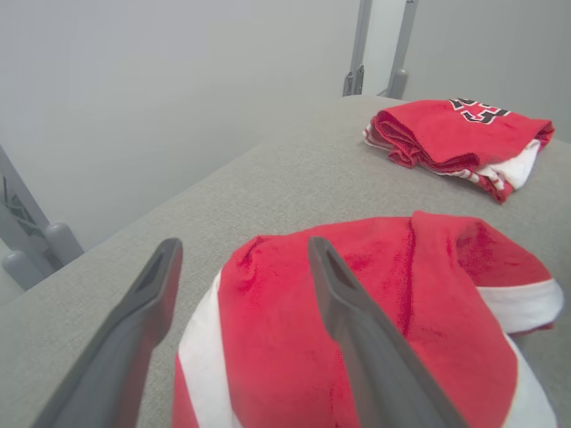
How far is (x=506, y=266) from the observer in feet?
0.634

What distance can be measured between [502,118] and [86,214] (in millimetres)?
669

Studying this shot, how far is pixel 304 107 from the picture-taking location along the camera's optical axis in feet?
3.153

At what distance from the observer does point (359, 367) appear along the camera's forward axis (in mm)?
70

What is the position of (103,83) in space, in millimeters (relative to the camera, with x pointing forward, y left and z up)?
(477, 288, 209)

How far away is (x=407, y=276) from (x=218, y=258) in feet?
0.548

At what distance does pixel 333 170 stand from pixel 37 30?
429 mm

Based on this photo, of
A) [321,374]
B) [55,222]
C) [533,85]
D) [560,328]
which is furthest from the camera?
[533,85]

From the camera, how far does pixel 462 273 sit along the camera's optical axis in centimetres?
16.9

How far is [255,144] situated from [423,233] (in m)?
0.709

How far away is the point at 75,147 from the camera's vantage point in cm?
48.0

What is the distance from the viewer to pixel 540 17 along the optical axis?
76.6cm

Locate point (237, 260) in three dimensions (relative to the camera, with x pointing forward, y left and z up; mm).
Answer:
(212, 33, -32)

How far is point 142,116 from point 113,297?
40.9 centimetres

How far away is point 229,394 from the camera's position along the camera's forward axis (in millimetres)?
152

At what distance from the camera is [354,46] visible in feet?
3.431

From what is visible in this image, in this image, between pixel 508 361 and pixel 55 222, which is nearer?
pixel 508 361

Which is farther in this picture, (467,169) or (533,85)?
(533,85)

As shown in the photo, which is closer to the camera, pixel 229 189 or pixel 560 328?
pixel 560 328

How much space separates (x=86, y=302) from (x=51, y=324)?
0.031 metres

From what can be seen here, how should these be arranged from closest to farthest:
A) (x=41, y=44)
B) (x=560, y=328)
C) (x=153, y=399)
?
(x=153, y=399) → (x=560, y=328) → (x=41, y=44)

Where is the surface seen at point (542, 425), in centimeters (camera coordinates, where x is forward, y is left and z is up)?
(15.1, -12.0, -9.9)

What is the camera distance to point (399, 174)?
0.381 metres
